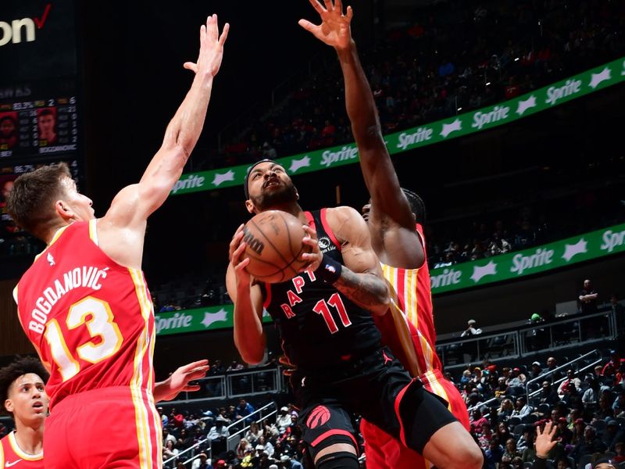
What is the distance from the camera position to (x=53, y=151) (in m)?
21.6

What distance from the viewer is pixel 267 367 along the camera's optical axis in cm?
2219

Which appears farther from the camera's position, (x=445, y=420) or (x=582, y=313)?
(x=582, y=313)

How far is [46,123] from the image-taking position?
21844mm

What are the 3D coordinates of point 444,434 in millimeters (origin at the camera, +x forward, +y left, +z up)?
(4629, -677, -1027)

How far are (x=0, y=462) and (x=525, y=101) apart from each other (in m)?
19.6

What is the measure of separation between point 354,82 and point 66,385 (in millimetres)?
2430

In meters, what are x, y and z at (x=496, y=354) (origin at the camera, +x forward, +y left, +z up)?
(19.81, -4.05, -2.64)

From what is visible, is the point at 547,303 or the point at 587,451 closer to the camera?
the point at 587,451

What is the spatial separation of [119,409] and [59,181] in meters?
1.20

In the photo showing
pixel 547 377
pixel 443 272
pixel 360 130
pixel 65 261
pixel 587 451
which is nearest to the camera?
pixel 65 261

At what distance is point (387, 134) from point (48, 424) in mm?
22184

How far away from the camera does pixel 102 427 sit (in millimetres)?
3771

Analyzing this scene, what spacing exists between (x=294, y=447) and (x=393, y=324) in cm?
1185

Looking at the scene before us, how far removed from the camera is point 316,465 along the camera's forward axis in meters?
4.62

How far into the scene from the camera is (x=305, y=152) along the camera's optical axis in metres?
26.4

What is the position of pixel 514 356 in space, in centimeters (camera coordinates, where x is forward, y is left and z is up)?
(1912, -429, -258)

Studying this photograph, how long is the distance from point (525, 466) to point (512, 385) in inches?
142

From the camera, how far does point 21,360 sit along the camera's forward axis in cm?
616

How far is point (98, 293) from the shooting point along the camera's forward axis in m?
4.00

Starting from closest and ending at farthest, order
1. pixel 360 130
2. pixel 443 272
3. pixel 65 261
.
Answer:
pixel 65 261, pixel 360 130, pixel 443 272

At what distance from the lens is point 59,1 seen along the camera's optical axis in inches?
899

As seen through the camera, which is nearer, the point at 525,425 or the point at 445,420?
the point at 445,420
